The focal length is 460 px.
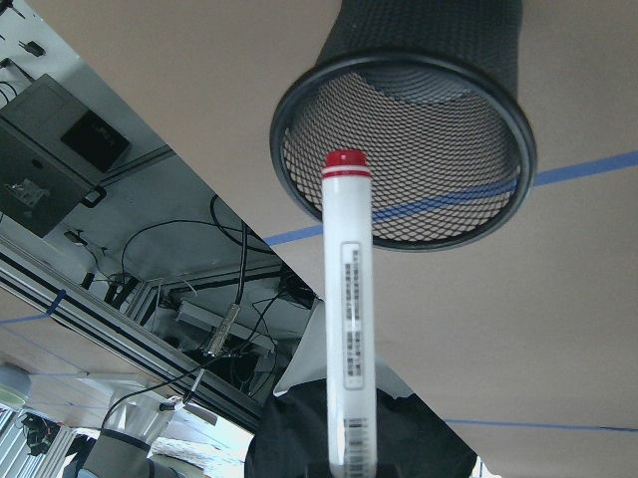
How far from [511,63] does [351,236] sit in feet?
0.298

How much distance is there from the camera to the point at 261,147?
1.017ft

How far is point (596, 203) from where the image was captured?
27.5 cm

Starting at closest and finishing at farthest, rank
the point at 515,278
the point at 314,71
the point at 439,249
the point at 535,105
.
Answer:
1. the point at 314,71
2. the point at 439,249
3. the point at 535,105
4. the point at 515,278

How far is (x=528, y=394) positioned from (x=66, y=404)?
147.9cm

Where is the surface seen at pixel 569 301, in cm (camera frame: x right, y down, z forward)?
(19.2, 4.6, 35.5)

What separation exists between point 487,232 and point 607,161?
127 mm

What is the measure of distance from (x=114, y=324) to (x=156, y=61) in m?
0.732

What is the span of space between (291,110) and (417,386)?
48.2cm

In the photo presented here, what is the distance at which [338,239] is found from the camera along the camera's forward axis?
5.08 inches

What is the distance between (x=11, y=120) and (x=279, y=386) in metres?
0.981

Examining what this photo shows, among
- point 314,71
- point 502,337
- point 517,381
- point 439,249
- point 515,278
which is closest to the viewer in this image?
point 314,71

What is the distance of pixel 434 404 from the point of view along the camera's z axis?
59.3 cm

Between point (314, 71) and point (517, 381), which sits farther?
point (517, 381)

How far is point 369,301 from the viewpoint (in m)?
0.131

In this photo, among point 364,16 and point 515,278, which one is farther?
point 515,278

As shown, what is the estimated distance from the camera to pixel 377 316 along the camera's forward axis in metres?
0.450

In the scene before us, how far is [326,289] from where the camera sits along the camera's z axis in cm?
13.3

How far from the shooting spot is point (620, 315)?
0.352 metres

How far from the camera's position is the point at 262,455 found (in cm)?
93.9

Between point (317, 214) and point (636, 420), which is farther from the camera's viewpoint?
point (636, 420)

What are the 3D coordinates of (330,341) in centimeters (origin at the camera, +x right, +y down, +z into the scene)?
(0.3, 2.9, 13.2)

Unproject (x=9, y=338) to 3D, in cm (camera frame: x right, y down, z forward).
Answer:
(-67.9, 21.3, 101.0)
